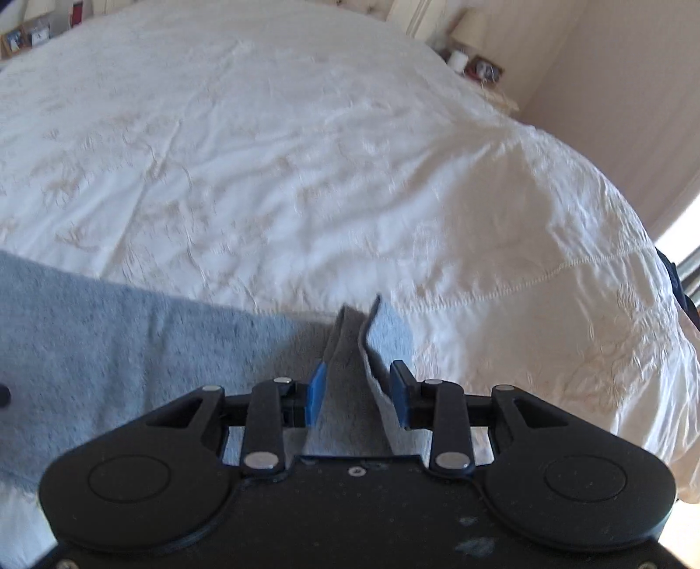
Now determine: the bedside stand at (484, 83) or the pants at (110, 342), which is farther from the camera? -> The bedside stand
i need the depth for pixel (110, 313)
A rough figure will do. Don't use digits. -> Nine inches
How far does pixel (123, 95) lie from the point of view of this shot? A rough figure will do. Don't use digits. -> Sixteen inches
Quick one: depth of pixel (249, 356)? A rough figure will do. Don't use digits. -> Ten inches
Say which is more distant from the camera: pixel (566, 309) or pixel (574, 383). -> Pixel (566, 309)
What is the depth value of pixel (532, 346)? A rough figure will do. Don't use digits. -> Twelve inches
